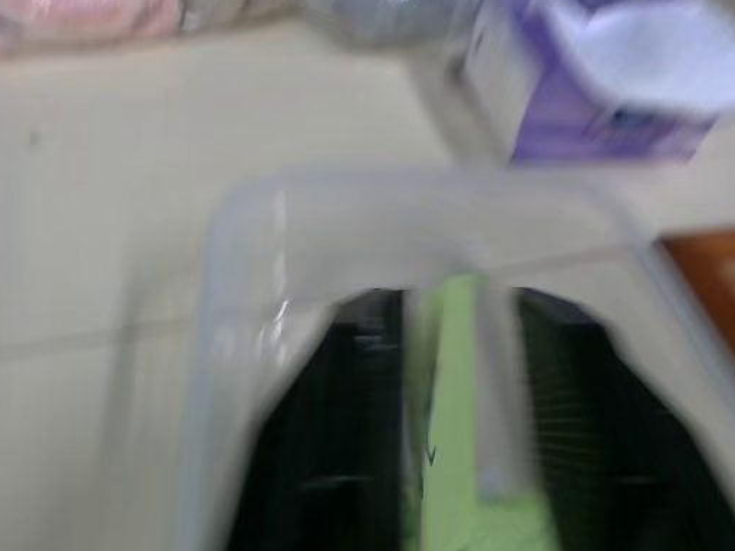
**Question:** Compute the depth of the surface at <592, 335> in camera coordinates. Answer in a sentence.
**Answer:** Its depth is about 7.7 cm.

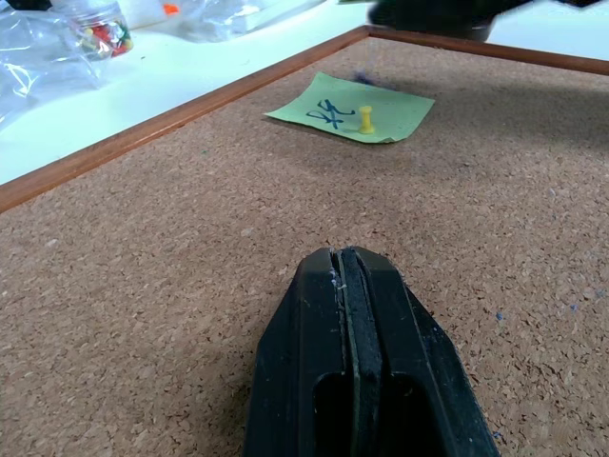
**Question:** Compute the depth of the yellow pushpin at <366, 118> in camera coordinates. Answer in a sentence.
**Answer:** Its depth is about 18.7 cm.

